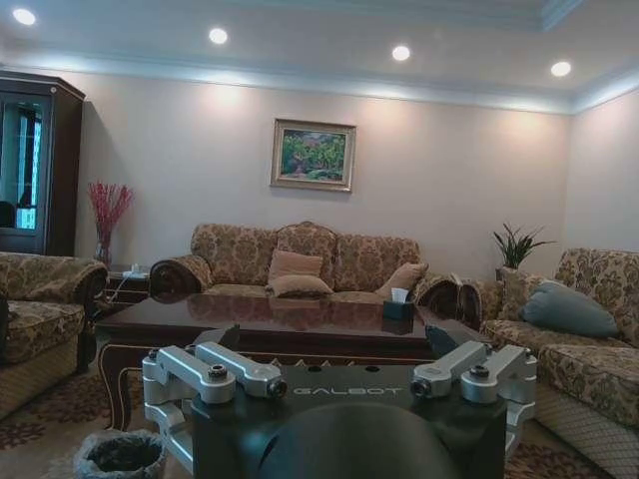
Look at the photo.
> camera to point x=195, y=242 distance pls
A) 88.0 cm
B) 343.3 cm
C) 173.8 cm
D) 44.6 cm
B) 343.3 cm
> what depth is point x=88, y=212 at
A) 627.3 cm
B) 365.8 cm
B) 365.8 cm
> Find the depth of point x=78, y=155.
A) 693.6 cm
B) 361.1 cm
B) 361.1 cm
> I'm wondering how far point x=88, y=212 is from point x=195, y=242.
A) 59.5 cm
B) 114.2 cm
B) 114.2 cm
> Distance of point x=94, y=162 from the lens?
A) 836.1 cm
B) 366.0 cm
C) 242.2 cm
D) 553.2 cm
B) 366.0 cm
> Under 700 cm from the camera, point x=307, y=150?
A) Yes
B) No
A) Yes
